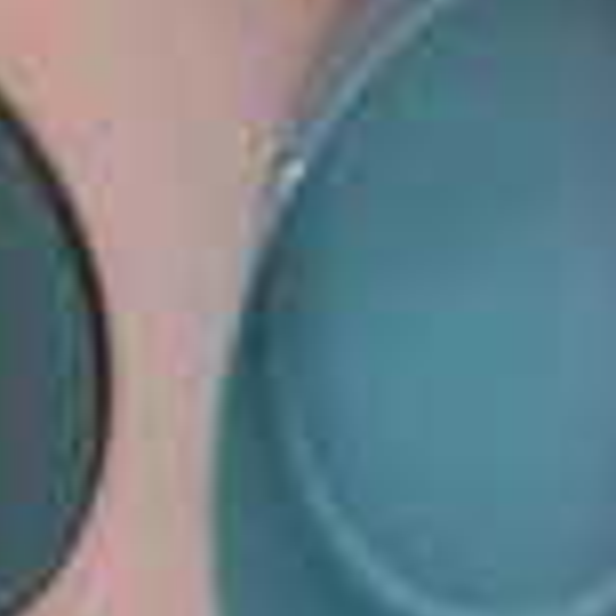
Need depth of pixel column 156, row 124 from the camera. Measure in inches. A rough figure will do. About 9 inches
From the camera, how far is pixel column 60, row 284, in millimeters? About 223 millimeters
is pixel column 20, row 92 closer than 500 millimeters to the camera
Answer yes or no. Yes
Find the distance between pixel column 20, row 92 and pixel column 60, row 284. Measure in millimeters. About 32 millimeters
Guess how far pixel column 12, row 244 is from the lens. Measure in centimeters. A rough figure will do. About 22 centimeters
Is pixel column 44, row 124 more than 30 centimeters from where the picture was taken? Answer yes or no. No
